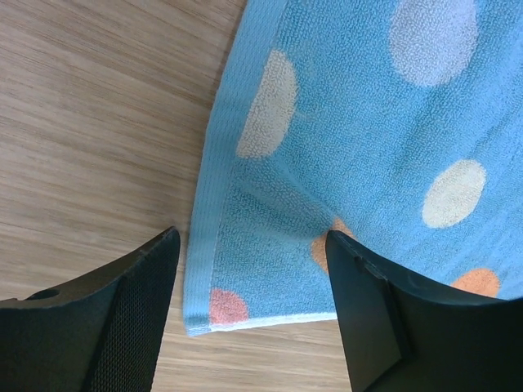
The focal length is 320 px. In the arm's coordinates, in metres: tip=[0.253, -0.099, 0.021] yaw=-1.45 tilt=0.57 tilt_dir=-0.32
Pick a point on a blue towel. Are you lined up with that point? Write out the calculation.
Blue towel: at (368, 118)
Spot straight below the gripper: (248, 225)
Error right in the image ≈ 0.060 m
Error up in the image ≈ 0.051 m
Image right, in the arm's axes = (cos(yaw), sin(yaw)) = (cos(-1.45), sin(-1.45)) = (0.121, -0.993)
Image up, in the arm's axes = (-sin(yaw), cos(yaw)) = (0.993, 0.121)
Move = error right × image right + error up × image up = 0.060 × (0.121, -0.993) + 0.051 × (0.993, 0.121) = (0.058, -0.053) m
Goal = tip + move = (0.253, -0.099) + (0.058, -0.053) = (0.311, -0.152) m
Distance to move = √(0.058² + (-0.053)²) = 0.079 m
Lined up (within 0.02 m)? 0.079 ≥ 0.02, so no
